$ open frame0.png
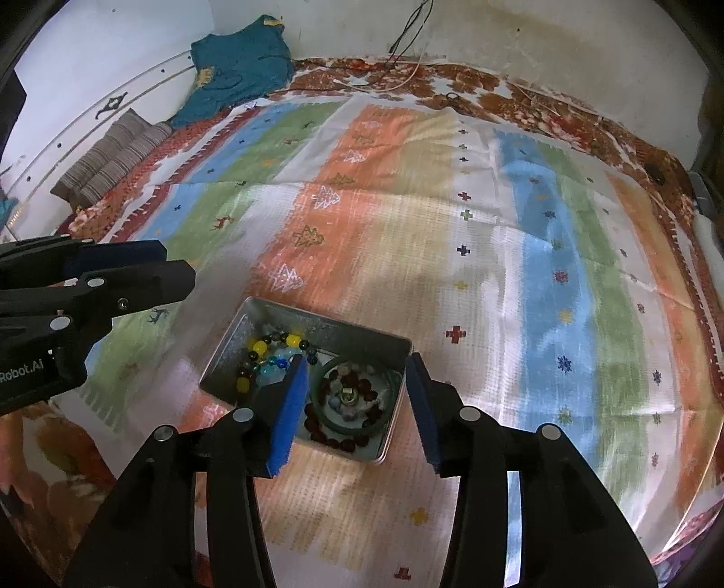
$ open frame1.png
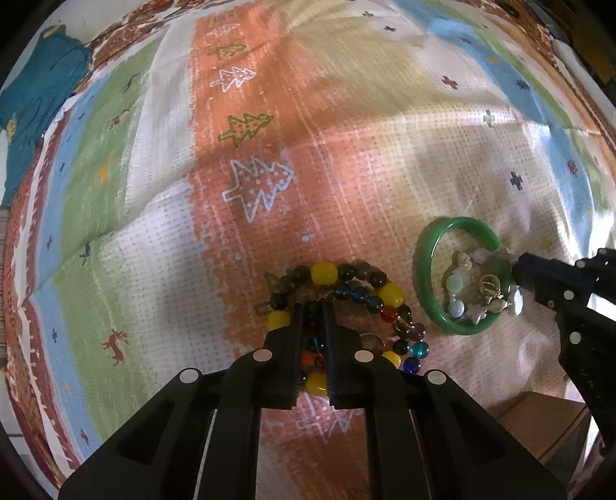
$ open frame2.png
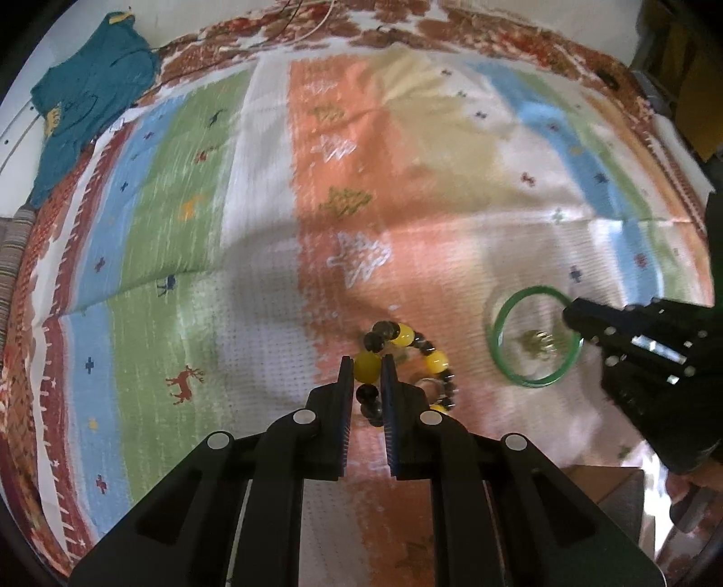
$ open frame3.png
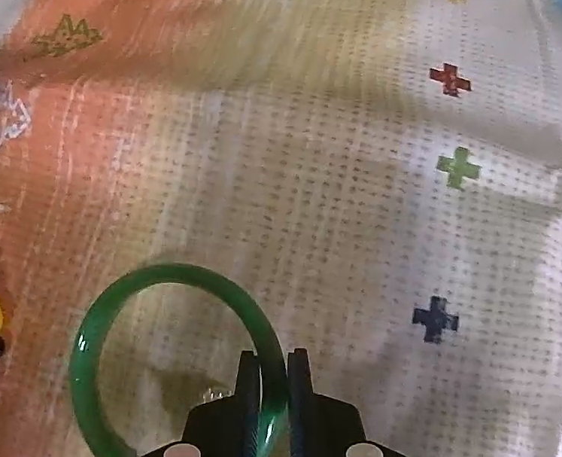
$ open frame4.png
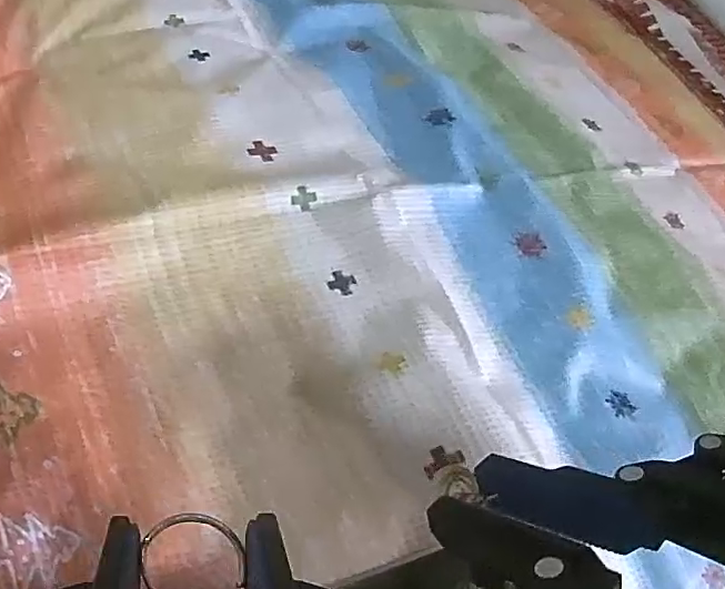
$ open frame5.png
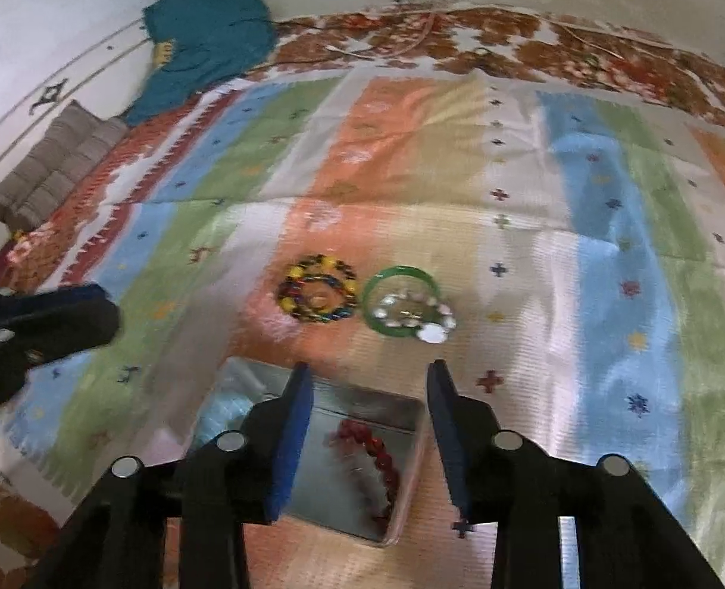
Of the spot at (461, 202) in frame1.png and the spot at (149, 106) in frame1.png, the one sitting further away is the spot at (149, 106) in frame1.png.
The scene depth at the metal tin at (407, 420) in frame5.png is 0.23 m.
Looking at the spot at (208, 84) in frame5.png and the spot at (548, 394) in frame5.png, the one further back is the spot at (208, 84) in frame5.png.
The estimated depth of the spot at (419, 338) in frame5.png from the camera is 0.31 m.
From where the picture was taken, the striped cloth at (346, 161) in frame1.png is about 0.13 m away.
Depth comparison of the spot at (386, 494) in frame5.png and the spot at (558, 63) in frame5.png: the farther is the spot at (558, 63) in frame5.png.
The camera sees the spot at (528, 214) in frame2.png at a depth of 0.21 m.
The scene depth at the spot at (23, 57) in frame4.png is 0.44 m.
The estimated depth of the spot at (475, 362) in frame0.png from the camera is 0.24 m.
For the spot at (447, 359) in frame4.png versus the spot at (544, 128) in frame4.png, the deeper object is the spot at (544, 128) in frame4.png.
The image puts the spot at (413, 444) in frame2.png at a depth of 0.07 m.
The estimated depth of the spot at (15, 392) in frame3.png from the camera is 0.14 m.
